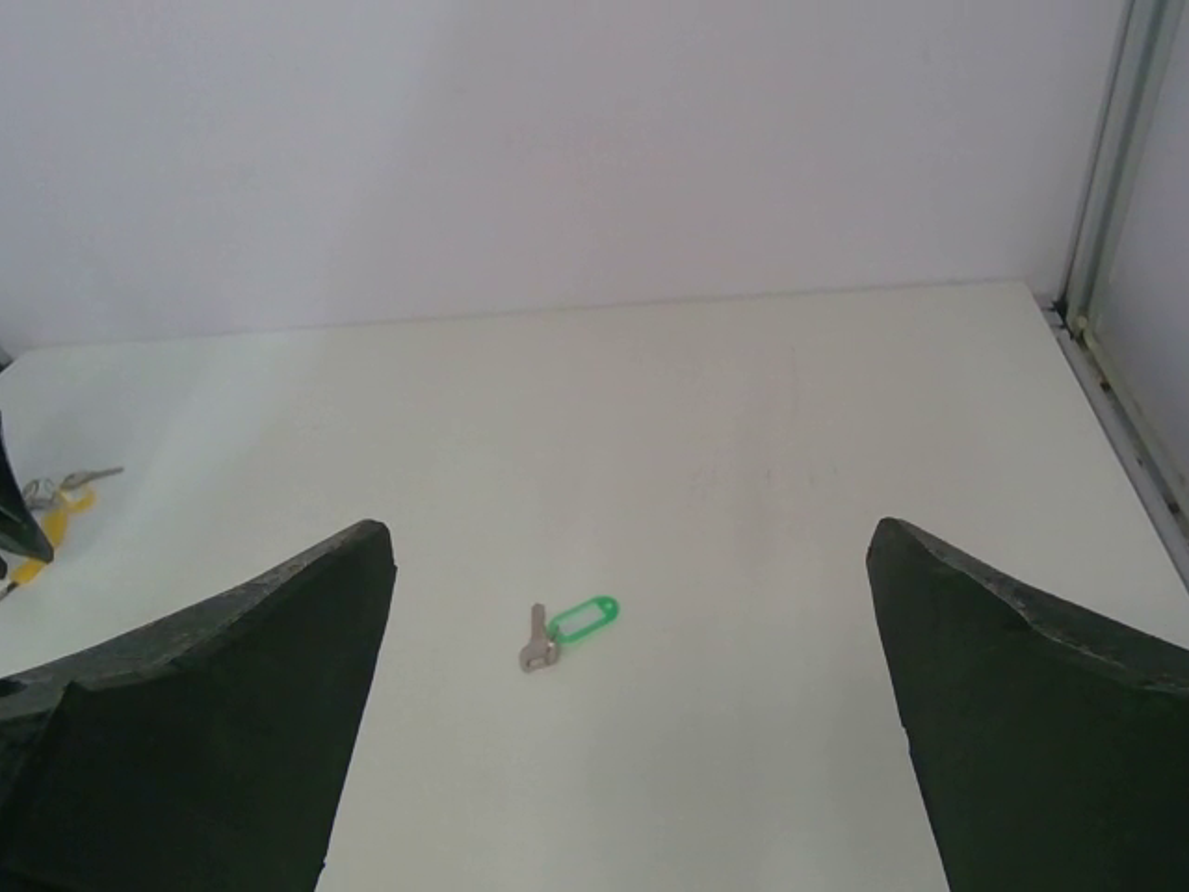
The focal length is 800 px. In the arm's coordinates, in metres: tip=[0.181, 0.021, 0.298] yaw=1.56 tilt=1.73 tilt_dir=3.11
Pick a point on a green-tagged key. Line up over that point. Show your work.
Green-tagged key: pixel (580, 621)
Going straight down, the gripper lands: below the picture
Offset right in the picture ≈ -0.079 m
Offset up in the picture ≈ 0.208 m
Picture right, in the arm's axes = (cos(yaw), sin(yaw)) = (cos(1.56), sin(1.56)) = (0.011, 1.000)
Picture up, in the arm's axes = (-sin(yaw), cos(yaw)) = (-1.000, 0.011)
Move = offset right × picture right + offset up × picture up = -0.079 × (0.011, 1.000) + 0.208 × (-1.000, 0.011) = (-0.209, -0.077) m
Target = tip + move = (0.181, 0.021) + (-0.209, -0.077) = (-0.028, -0.056) m
Distance to move = √((-0.209)² + (-0.077)²) = 0.223 m
Lined up already (within 0.02 m)? 0.223 ≥ 0.02, so no
